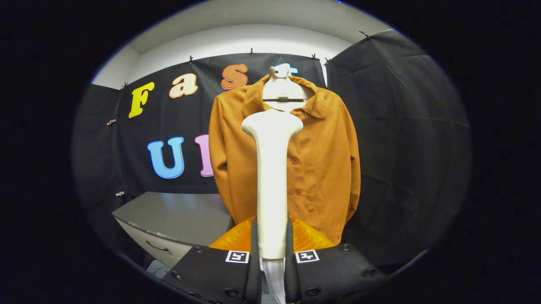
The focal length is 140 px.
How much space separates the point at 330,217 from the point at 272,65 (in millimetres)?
1127

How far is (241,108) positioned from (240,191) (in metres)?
0.247

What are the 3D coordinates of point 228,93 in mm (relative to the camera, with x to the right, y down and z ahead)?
(-130, -216, 346)

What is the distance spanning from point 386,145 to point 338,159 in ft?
1.431

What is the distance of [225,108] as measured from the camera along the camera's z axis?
0.336 m

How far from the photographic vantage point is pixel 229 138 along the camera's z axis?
336 millimetres

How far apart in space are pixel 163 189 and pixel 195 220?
0.725 meters

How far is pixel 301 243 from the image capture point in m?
0.081

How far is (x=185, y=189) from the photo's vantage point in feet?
2.609

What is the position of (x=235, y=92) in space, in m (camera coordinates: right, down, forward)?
(-0.108, -0.215, 0.345)

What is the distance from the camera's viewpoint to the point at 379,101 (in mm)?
528

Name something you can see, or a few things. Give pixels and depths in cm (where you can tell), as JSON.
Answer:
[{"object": "orange shirt", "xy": [321, 160], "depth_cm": 35.9}, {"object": "drawer handle", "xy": [157, 247]}, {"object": "grey cabinet", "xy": [177, 211], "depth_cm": 34.4}, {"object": "white steamer", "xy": [271, 169], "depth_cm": 14.0}, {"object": "white hanger", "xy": [282, 90]}]

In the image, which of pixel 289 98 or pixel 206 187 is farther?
pixel 206 187

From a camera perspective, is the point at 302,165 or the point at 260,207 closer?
the point at 260,207

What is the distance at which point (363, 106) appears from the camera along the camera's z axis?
65.6cm

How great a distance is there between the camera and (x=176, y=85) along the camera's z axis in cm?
66.7

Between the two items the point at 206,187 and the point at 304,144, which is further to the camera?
the point at 206,187

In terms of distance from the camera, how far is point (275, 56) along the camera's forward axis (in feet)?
2.679
